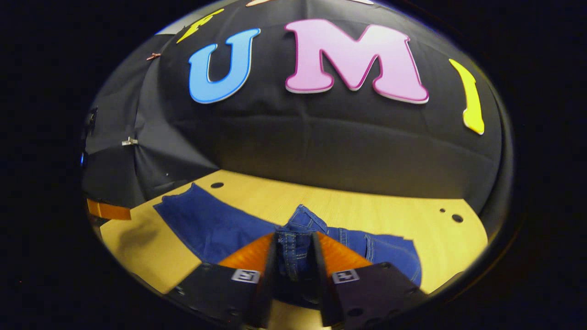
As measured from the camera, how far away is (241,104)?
1.360 feet

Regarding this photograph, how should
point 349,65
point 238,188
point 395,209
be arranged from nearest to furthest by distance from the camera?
point 349,65 → point 395,209 → point 238,188

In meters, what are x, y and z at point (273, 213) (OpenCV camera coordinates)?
(-0.060, 0.141, 0.389)

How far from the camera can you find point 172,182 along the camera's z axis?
2.243 feet

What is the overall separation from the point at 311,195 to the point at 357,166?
0.183 metres

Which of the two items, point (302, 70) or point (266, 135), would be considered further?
point (266, 135)

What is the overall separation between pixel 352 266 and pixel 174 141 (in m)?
0.876

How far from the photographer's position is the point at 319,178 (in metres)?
0.499

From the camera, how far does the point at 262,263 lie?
7.9 centimetres

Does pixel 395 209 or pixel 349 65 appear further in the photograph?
pixel 395 209

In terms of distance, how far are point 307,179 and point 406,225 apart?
37.0 centimetres

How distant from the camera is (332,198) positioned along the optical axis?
46.0cm

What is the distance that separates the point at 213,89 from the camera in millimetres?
386

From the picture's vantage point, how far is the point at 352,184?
1.533ft

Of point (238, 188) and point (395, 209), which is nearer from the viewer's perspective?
point (395, 209)

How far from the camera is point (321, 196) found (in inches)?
18.45

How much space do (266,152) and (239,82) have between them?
292 mm

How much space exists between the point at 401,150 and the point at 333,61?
336 millimetres

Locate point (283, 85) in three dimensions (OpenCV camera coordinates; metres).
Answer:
(-0.031, -0.264, 0.351)

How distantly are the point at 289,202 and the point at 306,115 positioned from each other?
0.295 meters

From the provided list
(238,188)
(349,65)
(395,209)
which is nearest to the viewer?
(349,65)

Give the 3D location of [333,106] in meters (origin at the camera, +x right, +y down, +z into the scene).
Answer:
(0.102, -0.186, 0.348)

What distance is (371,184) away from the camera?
1.453ft
